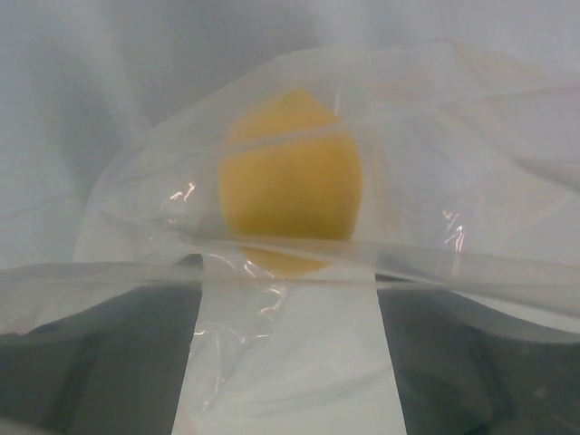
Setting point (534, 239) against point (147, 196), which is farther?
point (534, 239)

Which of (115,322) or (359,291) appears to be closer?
(115,322)

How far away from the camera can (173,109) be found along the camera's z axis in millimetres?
173

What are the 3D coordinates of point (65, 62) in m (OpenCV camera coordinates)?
(-0.102, -0.070, 0.157)

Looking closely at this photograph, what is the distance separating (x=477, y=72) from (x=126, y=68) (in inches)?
7.75

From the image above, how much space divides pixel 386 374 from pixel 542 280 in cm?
13.9

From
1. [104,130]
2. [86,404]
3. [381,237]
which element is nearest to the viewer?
[86,404]

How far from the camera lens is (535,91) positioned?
0.222 metres

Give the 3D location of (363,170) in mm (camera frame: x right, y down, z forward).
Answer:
(43, -30, 213)

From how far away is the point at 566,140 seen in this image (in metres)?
0.237

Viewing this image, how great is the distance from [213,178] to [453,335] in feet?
0.468

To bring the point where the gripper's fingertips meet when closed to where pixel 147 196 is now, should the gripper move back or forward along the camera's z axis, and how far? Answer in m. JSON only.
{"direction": "forward", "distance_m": 0.035}

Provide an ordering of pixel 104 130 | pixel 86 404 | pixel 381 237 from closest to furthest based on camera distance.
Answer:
pixel 86 404 < pixel 104 130 < pixel 381 237

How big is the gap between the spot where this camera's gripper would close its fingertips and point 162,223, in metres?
0.080

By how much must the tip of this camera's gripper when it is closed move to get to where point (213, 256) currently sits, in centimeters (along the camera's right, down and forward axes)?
(-4.4, 0.3, 5.4)

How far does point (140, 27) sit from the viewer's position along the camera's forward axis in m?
0.160

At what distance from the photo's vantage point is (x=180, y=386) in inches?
4.76

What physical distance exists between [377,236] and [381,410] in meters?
0.136

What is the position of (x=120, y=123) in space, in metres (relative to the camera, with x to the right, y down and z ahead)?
(-0.083, -0.046, 0.169)

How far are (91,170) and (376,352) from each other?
8.30 inches

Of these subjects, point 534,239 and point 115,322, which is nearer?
point 115,322

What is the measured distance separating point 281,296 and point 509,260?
16.9cm

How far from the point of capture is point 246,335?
0.740 ft

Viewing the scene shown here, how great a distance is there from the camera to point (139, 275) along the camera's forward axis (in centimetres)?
19.3

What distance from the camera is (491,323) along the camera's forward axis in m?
0.080

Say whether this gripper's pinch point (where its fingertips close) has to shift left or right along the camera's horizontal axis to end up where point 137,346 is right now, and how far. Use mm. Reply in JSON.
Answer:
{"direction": "left", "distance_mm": 37}

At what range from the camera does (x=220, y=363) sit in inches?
8.80
